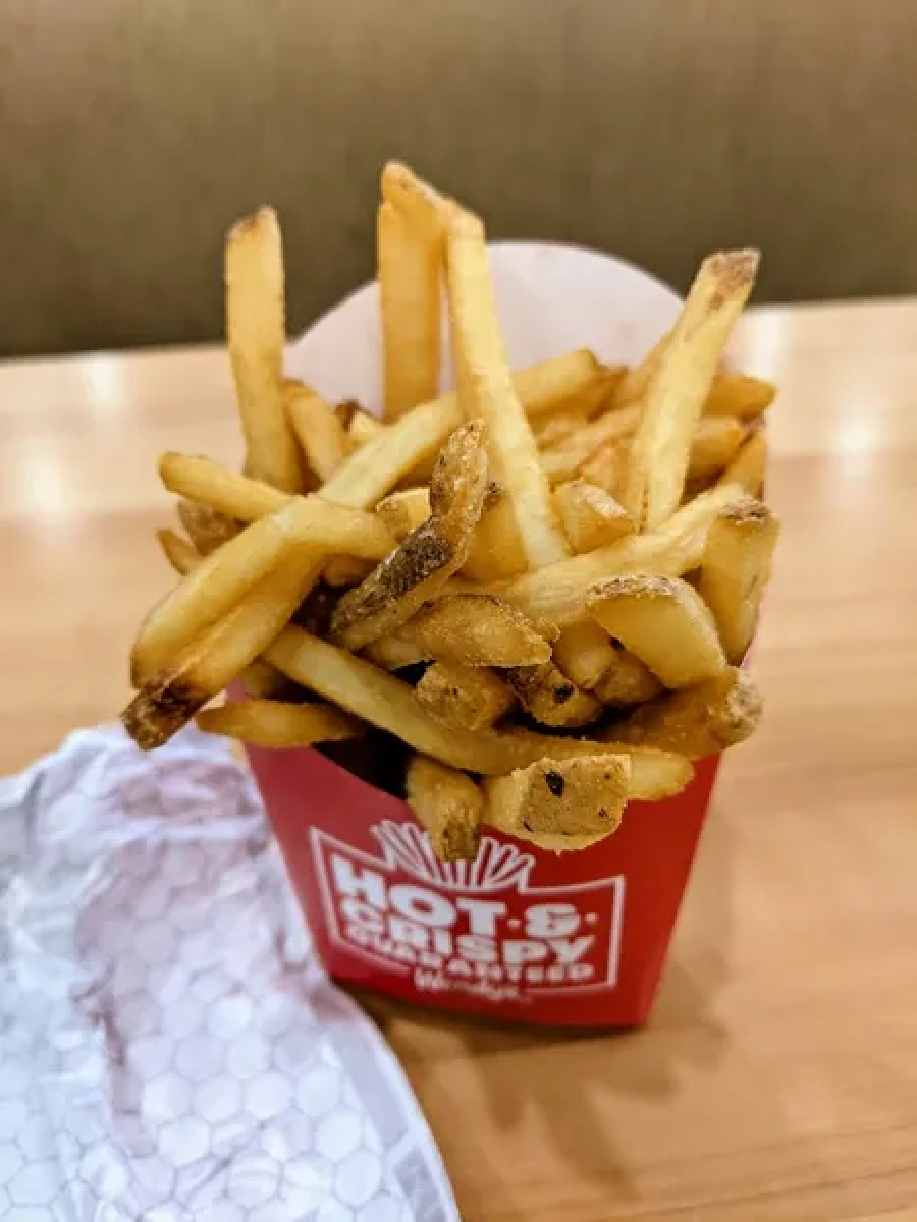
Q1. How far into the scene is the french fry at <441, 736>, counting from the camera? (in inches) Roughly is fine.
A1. approximately 13in

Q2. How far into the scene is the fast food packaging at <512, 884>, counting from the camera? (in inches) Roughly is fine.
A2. approximately 14in

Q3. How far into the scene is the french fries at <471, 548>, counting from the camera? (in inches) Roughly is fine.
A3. approximately 13in

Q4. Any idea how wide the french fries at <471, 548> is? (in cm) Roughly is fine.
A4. approximately 10cm

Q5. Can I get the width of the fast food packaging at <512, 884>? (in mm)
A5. approximately 83mm

